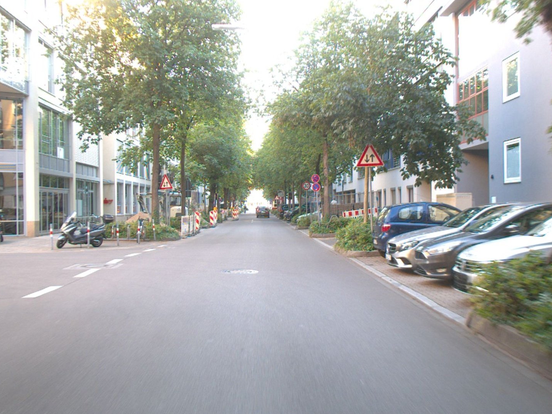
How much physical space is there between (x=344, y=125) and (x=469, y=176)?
1190 cm

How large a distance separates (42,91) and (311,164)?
19121mm

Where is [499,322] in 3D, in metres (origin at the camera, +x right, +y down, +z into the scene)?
(2.56, 1.26, 7.17)

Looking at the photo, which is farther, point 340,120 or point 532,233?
point 340,120

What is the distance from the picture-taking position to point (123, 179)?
49.5 meters

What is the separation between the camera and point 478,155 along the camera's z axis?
2917 cm

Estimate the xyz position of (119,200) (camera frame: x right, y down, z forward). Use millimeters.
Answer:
(-12331, -510, 48530)

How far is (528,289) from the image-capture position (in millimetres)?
7602

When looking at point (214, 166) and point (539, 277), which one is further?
point (214, 166)

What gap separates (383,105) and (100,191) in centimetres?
2840

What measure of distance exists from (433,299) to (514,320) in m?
3.12

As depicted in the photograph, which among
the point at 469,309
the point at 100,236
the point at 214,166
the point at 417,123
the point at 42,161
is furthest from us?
the point at 214,166

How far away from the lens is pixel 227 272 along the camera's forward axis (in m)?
13.9

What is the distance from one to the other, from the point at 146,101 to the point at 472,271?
20.1 meters

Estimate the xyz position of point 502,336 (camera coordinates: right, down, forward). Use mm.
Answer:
(2519, 1379, 6963)

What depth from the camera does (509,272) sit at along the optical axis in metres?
8.04

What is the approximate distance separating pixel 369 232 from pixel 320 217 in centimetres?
1813

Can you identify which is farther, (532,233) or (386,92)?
(386,92)

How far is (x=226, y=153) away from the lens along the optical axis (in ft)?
185

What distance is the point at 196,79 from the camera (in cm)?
2718

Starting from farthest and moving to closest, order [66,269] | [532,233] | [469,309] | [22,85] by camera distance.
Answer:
1. [22,85]
2. [66,269]
3. [532,233]
4. [469,309]

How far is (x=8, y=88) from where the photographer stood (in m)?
27.4

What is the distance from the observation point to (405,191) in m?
39.5
